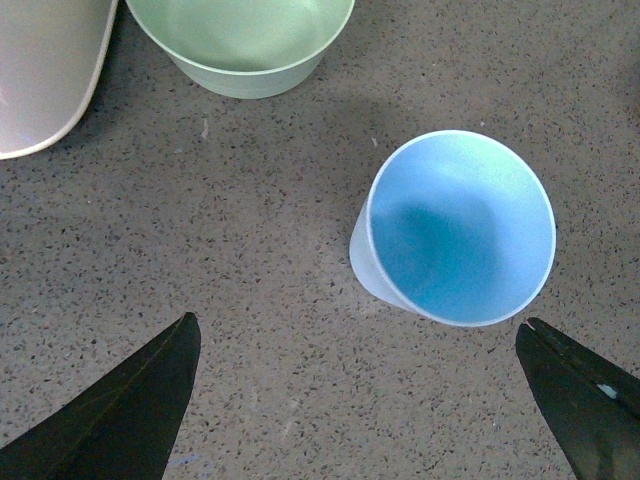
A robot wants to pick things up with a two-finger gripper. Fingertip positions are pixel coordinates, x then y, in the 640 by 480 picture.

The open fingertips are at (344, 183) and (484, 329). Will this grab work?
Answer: Yes

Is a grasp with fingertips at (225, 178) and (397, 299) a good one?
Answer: No

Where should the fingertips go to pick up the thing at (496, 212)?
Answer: [[360, 186], [432, 330]]

